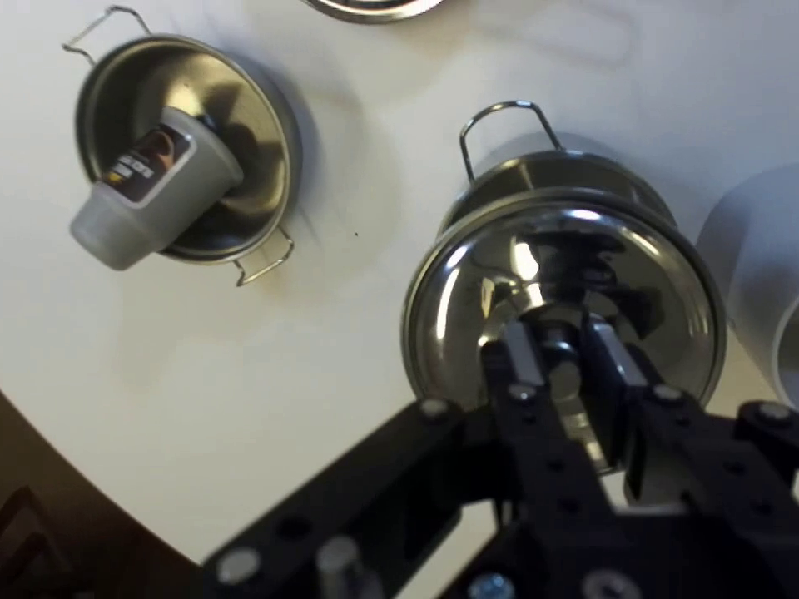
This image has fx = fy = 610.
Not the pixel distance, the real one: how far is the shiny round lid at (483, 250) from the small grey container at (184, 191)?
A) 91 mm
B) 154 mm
B
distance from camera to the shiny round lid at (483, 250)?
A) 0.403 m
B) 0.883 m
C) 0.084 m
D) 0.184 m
D
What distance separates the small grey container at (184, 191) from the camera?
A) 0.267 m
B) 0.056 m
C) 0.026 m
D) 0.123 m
A
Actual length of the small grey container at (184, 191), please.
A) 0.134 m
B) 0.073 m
B
